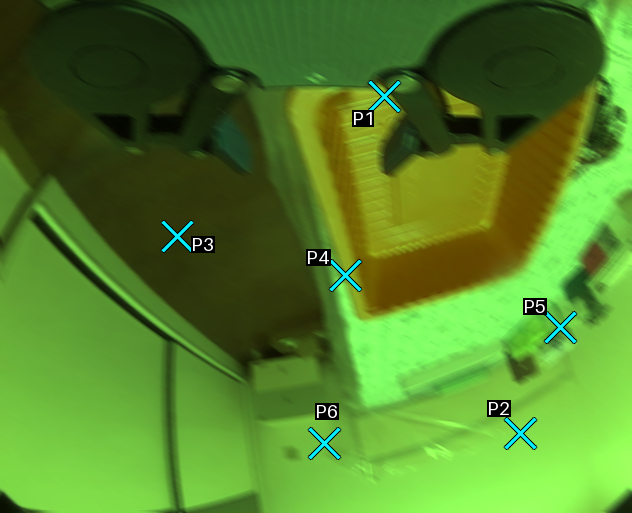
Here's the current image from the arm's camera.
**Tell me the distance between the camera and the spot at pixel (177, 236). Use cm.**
94.8 cm.

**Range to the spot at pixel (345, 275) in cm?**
23.6 cm.

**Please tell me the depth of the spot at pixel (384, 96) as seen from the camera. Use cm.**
18.9 cm.

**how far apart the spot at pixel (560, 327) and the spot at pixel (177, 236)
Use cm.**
134.9 cm.

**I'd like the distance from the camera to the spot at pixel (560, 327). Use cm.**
69.3 cm.

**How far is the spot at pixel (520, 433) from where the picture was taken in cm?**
129.3 cm.

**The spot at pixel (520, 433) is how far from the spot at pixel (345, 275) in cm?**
212.8 cm.

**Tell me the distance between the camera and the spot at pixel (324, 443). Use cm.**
159.3 cm.

